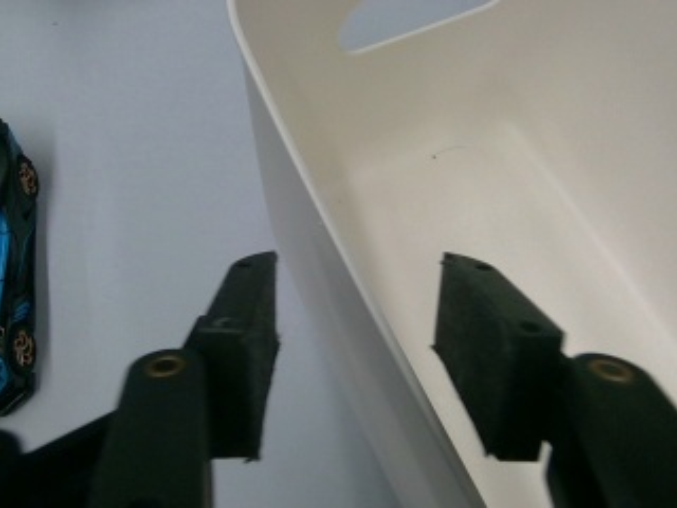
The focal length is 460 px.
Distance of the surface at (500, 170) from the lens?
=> About 10.3 inches.
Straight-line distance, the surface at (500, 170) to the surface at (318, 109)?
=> About 4.3 inches.
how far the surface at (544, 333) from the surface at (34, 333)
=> About 9.1 inches.
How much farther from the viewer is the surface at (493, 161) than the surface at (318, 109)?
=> About 1.6 inches.
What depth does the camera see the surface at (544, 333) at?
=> About 2.9 inches.
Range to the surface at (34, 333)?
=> About 8.5 inches.
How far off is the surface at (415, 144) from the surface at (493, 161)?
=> About 1.8 inches.
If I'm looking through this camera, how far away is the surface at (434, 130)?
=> About 10.3 inches.
